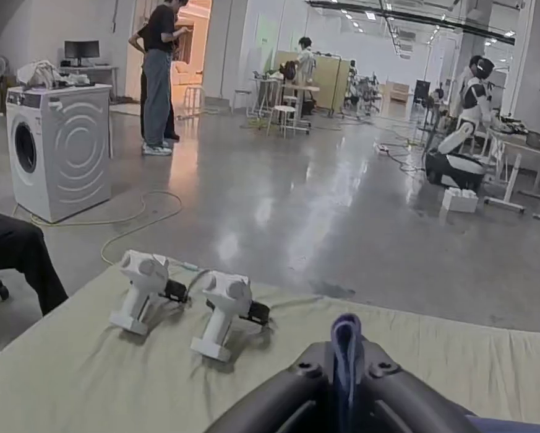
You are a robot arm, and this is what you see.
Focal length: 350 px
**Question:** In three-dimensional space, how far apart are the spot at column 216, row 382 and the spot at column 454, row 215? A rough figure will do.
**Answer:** 295 cm

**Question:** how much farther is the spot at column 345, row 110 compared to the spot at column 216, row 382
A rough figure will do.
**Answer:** 588 cm

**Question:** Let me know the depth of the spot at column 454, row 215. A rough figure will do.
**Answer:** 297 cm

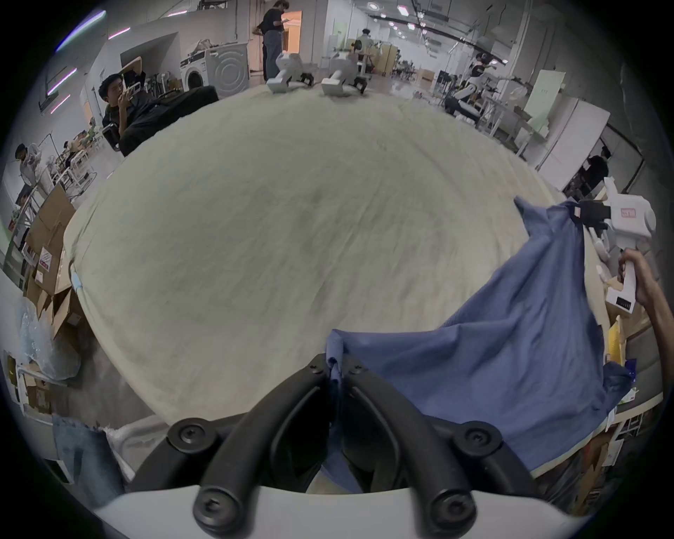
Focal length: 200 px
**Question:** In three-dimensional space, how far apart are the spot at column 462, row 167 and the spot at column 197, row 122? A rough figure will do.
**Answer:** 69 cm

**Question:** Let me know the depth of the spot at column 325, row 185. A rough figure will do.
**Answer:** 24 cm

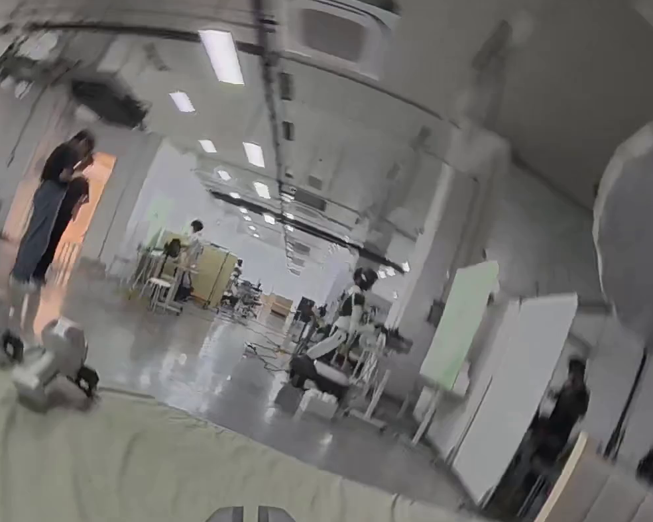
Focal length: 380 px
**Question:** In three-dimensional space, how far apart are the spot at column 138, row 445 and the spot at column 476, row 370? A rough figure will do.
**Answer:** 391 cm

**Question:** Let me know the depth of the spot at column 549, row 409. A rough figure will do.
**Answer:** 379 cm

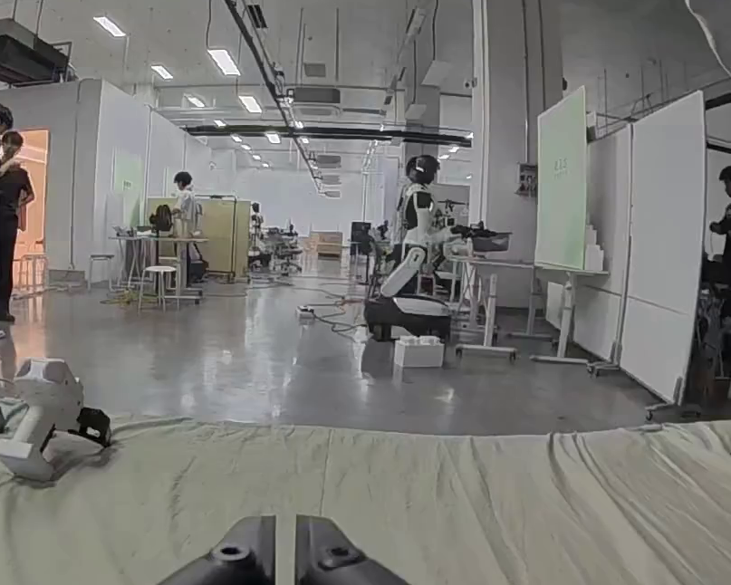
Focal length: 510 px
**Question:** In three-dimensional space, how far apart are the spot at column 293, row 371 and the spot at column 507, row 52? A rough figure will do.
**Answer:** 483 cm

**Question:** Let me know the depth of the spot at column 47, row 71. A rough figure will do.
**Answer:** 582 cm

